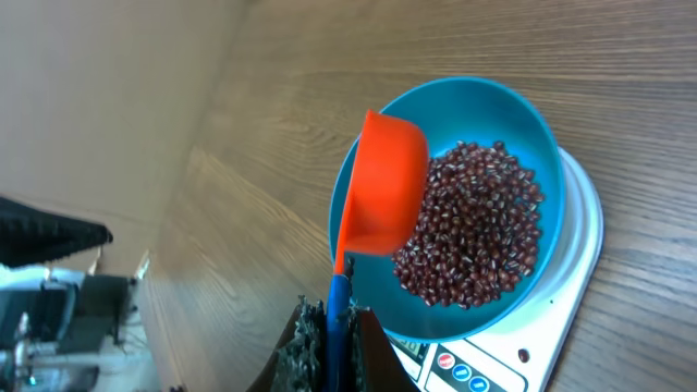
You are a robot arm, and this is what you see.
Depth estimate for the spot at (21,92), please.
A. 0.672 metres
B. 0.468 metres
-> A
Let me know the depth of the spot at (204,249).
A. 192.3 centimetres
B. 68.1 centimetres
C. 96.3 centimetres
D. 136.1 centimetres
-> B
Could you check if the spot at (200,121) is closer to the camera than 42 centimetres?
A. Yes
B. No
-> B
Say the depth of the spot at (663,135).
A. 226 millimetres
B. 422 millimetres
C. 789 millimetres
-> A
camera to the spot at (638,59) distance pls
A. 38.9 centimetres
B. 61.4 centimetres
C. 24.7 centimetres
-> C
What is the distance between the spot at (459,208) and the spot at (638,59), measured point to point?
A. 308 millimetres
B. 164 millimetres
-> B
